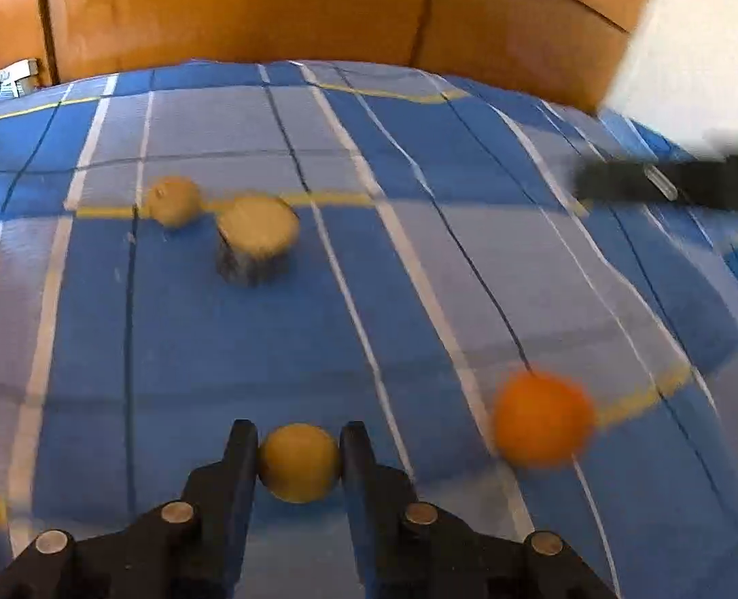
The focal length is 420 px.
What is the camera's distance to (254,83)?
0.994 ft

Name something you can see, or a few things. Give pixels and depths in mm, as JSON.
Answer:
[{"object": "orange", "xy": [541, 420], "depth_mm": 135}, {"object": "halved dark-skinned fruit", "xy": [258, 238], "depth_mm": 164}, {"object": "blue checked cloth", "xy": [367, 326], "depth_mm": 179}, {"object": "small yellow-brown round fruit", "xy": [300, 463], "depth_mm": 102}]

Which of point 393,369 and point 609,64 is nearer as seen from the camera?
point 393,369

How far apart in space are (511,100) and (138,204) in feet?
1.43

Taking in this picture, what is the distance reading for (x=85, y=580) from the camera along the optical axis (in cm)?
5.1

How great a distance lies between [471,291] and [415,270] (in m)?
0.03

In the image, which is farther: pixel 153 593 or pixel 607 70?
pixel 607 70

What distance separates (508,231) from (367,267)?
0.360ft

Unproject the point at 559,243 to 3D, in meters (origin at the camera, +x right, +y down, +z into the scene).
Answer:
(0.133, -0.039, 0.267)

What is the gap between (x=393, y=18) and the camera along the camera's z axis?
0.38 metres

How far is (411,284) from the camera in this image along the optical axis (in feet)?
0.66

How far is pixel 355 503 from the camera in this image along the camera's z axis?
0.09 meters

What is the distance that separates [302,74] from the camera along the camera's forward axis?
330 millimetres

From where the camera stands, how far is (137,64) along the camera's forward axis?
0.31m

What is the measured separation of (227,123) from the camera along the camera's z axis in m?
0.26

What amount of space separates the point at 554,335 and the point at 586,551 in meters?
0.11

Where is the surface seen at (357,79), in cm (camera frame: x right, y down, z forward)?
(-0.4, -20.5, 35.3)

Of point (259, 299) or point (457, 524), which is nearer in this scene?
point (457, 524)
